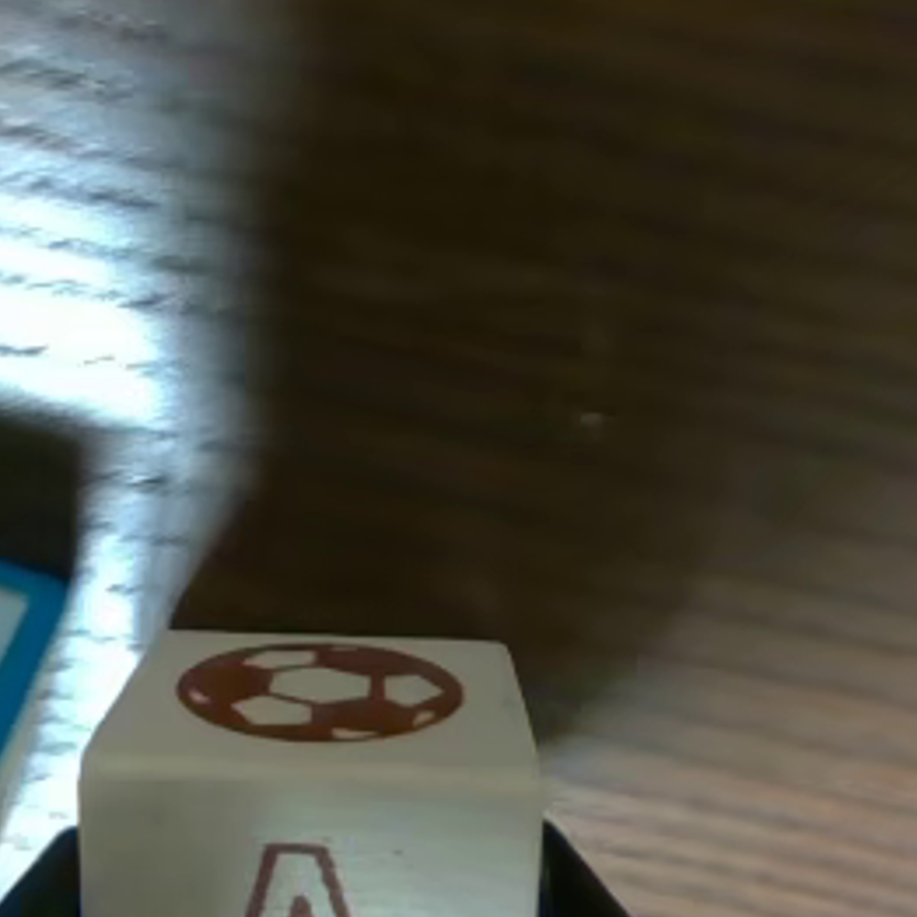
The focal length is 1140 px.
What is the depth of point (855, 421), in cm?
8.6
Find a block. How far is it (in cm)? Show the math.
Position in the image: (309, 883)
Edges: (85, 887), (537, 887)
Size in pixels = 537 − 85 = 452 px
Actual size ≈ 3.1 cm
Distance from the camera = focal length × actual size / size in pixels = 1140 × 3.1 / 452 = 7.8 cm
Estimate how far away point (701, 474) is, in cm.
9.0
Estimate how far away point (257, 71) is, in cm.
7.8
